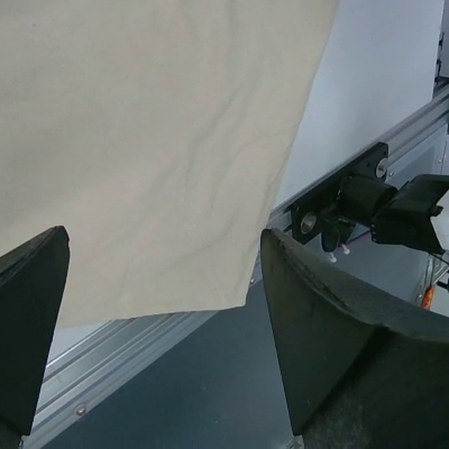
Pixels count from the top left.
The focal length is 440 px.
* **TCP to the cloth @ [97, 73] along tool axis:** 19 cm
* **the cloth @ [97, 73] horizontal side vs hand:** Left
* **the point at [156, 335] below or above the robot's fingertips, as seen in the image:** Below
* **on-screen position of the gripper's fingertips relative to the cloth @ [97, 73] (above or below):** Below
